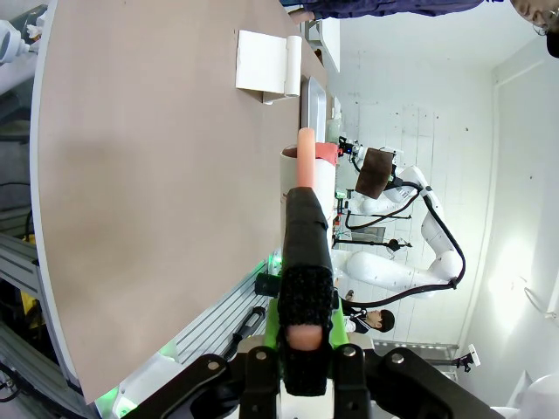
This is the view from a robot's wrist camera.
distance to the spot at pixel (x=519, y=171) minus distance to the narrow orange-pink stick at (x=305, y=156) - 2.332 m.
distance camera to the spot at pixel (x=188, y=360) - 0.644 m.
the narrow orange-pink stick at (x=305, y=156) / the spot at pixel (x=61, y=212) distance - 0.190 m.
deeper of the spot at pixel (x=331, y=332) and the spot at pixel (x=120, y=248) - The spot at pixel (x=120, y=248).
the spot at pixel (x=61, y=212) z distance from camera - 0.208 m.
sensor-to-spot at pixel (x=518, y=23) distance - 1.787 m.
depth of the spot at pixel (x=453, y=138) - 3.360 m.
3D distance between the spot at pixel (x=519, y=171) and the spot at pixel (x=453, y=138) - 1.014 m.
